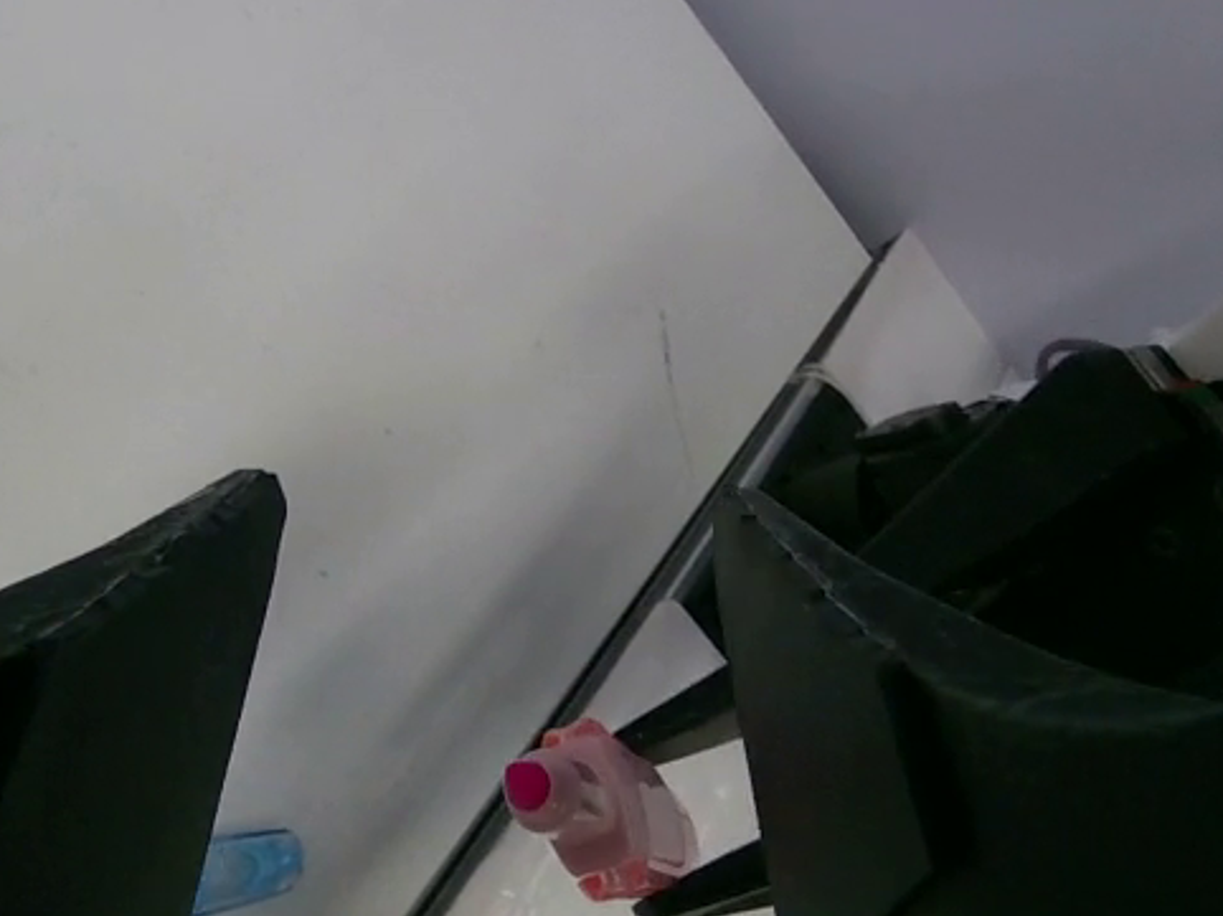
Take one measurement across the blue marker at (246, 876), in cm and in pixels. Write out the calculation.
Actual size ≈ 2.2 cm
Opposite edges: (235, 836), (253, 902)
Size in pixels = √((253 − 235)² + (902 − 836)²) = 68 px
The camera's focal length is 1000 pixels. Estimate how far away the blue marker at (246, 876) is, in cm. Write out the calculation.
Depth = focal length × actual size ÷ size in pixels = 1000 × 2.2 ÷ 68 = 32.4 cm
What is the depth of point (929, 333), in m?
0.700
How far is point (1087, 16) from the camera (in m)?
0.589
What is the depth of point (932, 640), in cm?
8.5
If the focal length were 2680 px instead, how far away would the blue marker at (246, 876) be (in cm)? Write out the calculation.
Depth = focal length × actual size ÷ size in pixels = 2680 × 2.2 ÷ 68 = 86.7 cm
